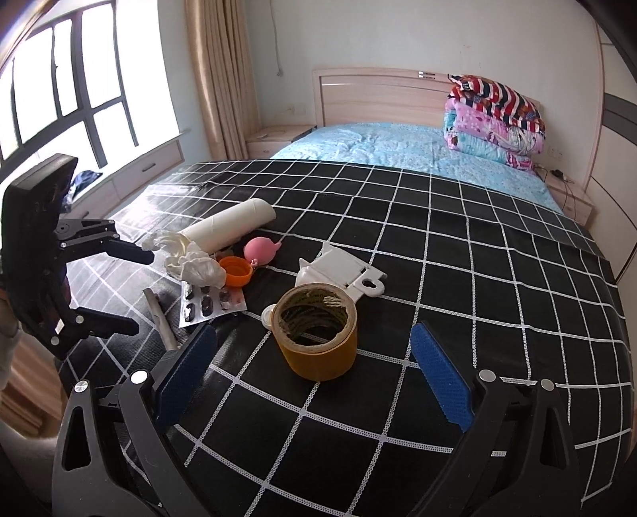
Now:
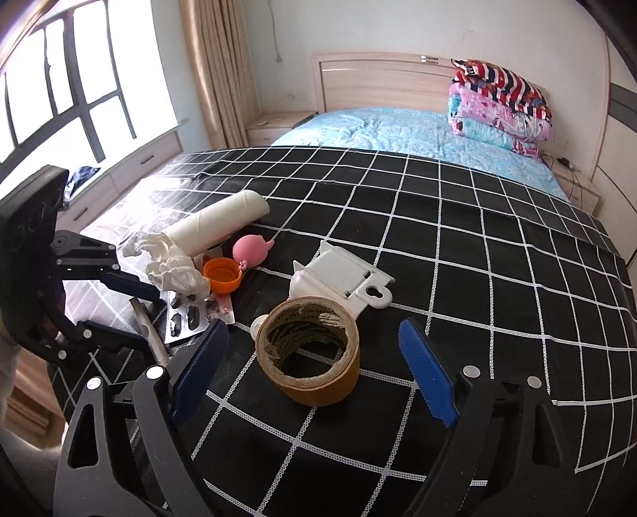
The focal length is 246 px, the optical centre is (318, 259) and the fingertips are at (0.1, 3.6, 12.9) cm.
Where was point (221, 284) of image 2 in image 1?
[235, 278]
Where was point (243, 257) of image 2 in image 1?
[254, 255]
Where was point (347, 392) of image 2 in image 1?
[346, 368]
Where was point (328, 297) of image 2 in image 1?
[331, 284]
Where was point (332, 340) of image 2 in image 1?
[332, 324]
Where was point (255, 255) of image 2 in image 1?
[264, 255]
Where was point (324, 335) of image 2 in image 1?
[326, 320]
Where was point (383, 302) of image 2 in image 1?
[377, 291]
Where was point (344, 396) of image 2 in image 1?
[344, 372]
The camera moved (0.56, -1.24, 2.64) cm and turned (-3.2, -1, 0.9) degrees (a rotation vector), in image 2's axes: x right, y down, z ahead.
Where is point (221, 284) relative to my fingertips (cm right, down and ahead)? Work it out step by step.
In image 1: (235, 278)
Lens distortion: too large to triangulate
Depth ≈ 16.4 cm
Right of the camera ≈ -6.9 cm
Down from the camera ≈ 1.8 cm
From the fingertips = (right, down, depth) − fingertips = (-6.9, 1.8, 16.4) − (0.1, 3.6, 12.9) = (-7.0, -1.8, 3.5) cm
If I closed now, would that point be between the fingertips? no
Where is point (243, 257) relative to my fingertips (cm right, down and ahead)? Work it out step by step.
In image 1: (254, 255)
Lens distortion: too large to triangulate
Depth ≈ 18.2 cm
Right of the camera ≈ -5.8 cm
Down from the camera ≈ -0.2 cm
From the fingertips = (right, down, depth) − fingertips = (-5.8, -0.2, 18.2) − (0.1, 3.6, 12.9) = (-5.9, -3.8, 5.3) cm
If I closed now, would that point be between the fingertips? no
